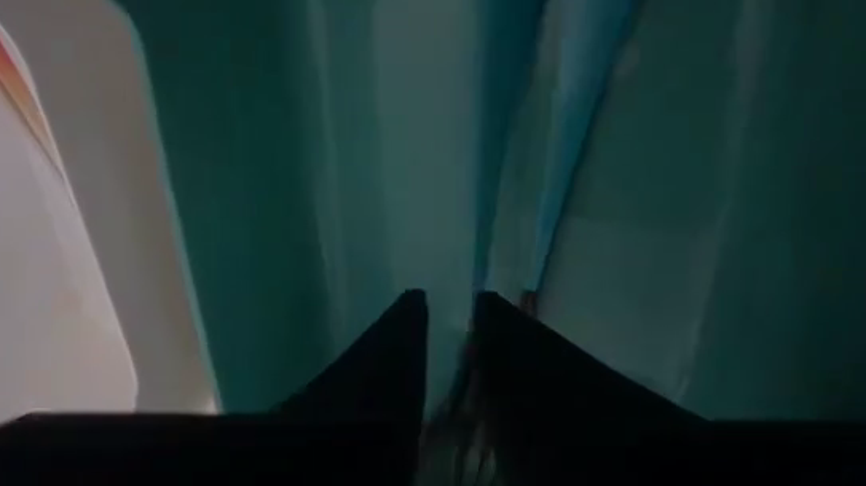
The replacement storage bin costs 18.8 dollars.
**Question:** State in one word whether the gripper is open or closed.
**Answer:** Open

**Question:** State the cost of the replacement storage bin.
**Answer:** The replacement storage bin costs 18.8 dollars.

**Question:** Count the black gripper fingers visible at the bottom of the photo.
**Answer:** Two fingers

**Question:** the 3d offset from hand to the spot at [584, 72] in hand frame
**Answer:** Estimate: 2.8 centimeters to the right, 4.9 centimeters up and 2.4 centimeters forward.

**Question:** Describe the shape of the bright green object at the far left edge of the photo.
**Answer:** The object at the far left is pale whitish, not bright green, and it has a rounded corner.

